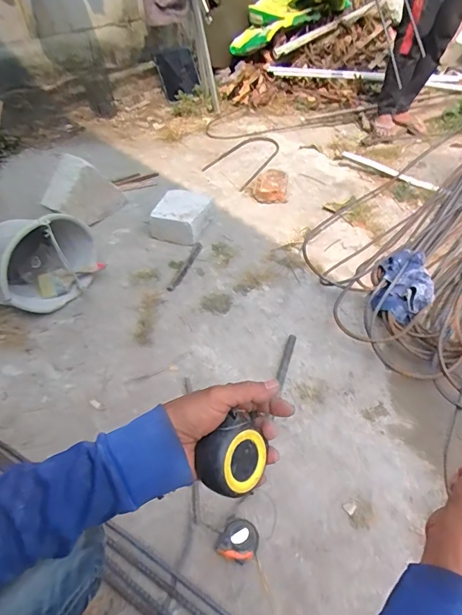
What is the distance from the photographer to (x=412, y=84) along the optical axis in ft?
5.328

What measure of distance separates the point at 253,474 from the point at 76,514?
156 mm

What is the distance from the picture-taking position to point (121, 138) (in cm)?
167.0

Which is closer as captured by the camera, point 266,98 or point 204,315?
point 204,315

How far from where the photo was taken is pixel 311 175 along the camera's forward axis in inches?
62.71

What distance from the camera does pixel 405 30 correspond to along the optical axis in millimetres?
1455

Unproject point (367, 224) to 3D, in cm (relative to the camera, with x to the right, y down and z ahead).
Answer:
(47.4, -29.1, 137.2)

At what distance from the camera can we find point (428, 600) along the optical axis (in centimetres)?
26.7

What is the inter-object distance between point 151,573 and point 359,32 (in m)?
2.471

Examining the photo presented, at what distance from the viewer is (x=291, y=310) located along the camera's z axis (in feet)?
3.676

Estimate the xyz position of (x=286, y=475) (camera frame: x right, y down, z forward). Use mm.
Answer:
(108, 330, 774)

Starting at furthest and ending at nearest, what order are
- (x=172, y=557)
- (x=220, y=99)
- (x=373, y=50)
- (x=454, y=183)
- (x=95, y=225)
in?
(x=373, y=50) > (x=220, y=99) > (x=454, y=183) > (x=95, y=225) > (x=172, y=557)

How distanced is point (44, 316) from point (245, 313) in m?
0.534

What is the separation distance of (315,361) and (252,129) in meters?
1.271

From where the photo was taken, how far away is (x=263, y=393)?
0.375 meters

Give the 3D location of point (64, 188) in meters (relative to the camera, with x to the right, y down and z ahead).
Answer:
(-0.485, -0.349, 1.151)

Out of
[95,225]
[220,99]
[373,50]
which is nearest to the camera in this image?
[95,225]

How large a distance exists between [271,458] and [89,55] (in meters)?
1.705

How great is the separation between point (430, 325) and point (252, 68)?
153.9cm

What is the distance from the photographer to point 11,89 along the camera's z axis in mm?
1456

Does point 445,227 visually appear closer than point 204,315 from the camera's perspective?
No

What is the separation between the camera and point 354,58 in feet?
6.919

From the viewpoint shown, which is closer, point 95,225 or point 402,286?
point 402,286
